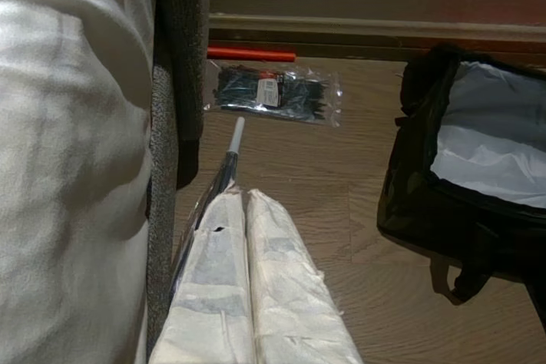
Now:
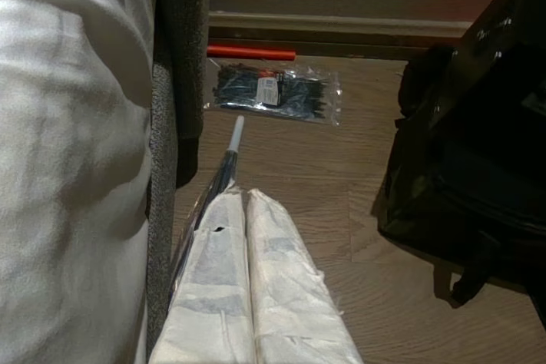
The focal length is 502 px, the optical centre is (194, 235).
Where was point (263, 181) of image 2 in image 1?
[263, 182]
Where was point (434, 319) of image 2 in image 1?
[434, 320]
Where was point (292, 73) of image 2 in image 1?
[292, 74]
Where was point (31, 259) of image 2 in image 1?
[32, 258]
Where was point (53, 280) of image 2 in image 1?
[53, 279]
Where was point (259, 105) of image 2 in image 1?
[260, 106]
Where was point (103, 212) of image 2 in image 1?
[103, 212]
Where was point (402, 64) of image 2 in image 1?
[402, 65]
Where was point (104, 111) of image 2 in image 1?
[104, 113]
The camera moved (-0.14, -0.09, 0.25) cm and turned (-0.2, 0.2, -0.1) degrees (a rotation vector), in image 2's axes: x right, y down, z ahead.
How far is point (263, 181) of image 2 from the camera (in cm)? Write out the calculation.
Same point in image 1: (263, 182)
Lens distortion: small
With the camera's turn undone = (263, 182) rotated by (0.2, -0.2, 0.1) degrees = (261, 180)
Shift in x = 261 - 263 = -2 px, too small to triangulate
Depth ≈ 77.8 cm
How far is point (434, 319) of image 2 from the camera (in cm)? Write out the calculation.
Same point in image 1: (434, 320)
Lens distortion: small
With the camera's turn undone = (434, 320) rotated by (0.2, -0.2, 0.1) degrees = (432, 318)
Shift in x = 432 - 434 = -2 px, too small to triangulate
Depth ≈ 69.9 cm
